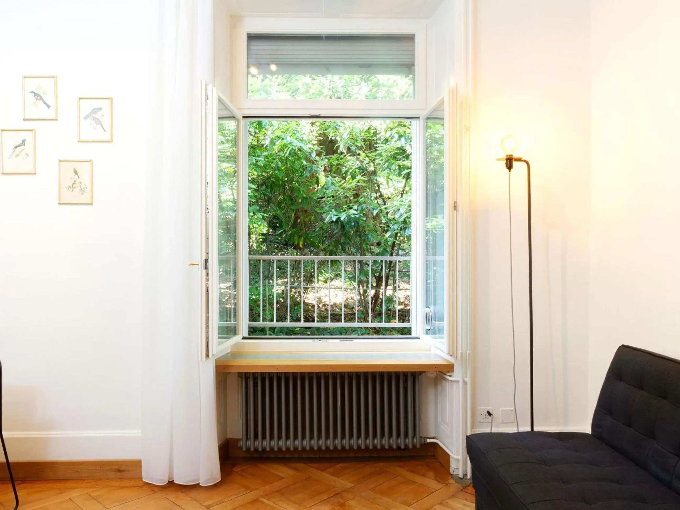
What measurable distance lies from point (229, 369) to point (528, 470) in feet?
5.32

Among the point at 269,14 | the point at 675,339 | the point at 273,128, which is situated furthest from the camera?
the point at 273,128

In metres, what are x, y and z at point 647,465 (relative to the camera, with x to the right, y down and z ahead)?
(1.17, 0.80, 1.68)

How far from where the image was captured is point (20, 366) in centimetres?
254

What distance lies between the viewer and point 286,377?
9.03 feet

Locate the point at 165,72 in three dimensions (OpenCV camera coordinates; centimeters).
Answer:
(-95, -100, 242)

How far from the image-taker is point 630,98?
2203 millimetres

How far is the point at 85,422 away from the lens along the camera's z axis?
2.55 meters

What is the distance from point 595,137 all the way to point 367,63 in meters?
1.47

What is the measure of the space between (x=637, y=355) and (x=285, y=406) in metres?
1.91

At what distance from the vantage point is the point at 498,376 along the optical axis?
2.56m

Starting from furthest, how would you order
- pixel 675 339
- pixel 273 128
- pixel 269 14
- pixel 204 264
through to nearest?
pixel 273 128 > pixel 269 14 > pixel 204 264 > pixel 675 339

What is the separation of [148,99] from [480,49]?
1.90m

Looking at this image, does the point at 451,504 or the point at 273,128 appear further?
the point at 273,128

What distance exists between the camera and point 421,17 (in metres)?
2.88

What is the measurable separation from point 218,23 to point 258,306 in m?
2.37

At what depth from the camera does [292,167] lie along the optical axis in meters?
4.33

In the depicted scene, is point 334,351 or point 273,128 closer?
point 334,351

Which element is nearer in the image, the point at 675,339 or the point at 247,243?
the point at 675,339

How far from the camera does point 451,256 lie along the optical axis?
8.08ft

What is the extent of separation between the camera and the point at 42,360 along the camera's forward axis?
2.54 m

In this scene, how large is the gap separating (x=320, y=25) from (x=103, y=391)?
8.60 feet

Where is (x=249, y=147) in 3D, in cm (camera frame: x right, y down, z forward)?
(-84, -100, 411)
